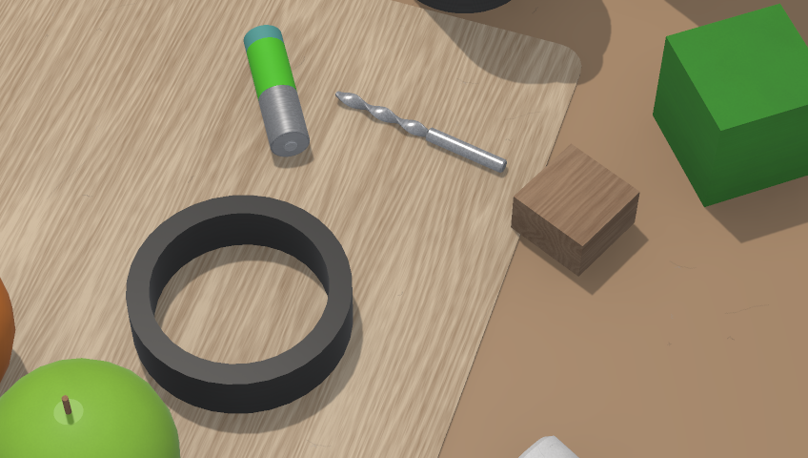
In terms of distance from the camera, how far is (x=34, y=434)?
76.2 centimetres

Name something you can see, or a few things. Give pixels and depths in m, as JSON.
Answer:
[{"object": "battery", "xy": [276, 91], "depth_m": 0.923}]

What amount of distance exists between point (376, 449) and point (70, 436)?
13.9 centimetres

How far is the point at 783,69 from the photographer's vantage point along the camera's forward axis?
0.885 m

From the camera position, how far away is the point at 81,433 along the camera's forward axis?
0.761 meters

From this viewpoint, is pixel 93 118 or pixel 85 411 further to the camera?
pixel 93 118

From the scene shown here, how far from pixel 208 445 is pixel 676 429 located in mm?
195

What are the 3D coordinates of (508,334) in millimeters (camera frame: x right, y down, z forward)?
(45, 45, 872)

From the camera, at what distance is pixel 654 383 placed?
0.859 meters

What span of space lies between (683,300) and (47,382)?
0.281 m

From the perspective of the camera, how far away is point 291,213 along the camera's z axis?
877 mm

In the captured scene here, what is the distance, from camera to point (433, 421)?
84.6cm

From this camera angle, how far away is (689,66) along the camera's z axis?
34.87 inches

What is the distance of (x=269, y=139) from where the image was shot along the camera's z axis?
91.6cm

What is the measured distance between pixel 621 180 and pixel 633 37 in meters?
0.107

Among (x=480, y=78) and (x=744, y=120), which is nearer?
(x=744, y=120)

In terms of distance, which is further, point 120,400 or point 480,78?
point 480,78

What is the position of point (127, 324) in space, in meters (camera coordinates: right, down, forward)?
(-0.119, 0.041, 0.872)
